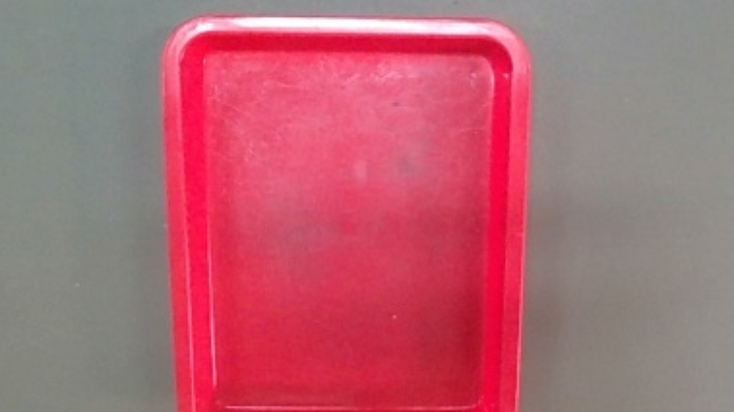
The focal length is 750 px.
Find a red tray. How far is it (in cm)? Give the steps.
Location: (351, 151)
Edges: (169, 234), (523, 234)
Span in the image = 523 − 169 = 354 px
Actual span ≈ 26.3 cm
Depth = focal length × actual span ÷ span in the image = 750 × 26.3 ÷ 354 = 55.7 cm
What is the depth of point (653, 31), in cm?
56.3
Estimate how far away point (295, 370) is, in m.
0.60
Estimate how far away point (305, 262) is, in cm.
58.7
